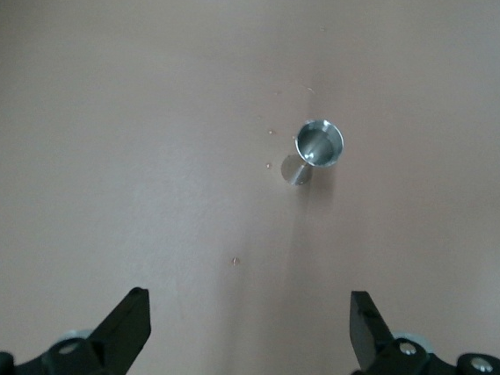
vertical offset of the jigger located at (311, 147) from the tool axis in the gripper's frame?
Move 2.6 in up.
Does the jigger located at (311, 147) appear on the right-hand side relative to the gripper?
Yes
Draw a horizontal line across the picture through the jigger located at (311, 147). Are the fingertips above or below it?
The fingertips appear below the jigger located at (311, 147) in the picture.
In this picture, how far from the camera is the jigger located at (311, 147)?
Its depth is about 14.9 in.
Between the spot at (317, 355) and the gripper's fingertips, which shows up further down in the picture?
In the picture, the spot at (317, 355) appears further down.
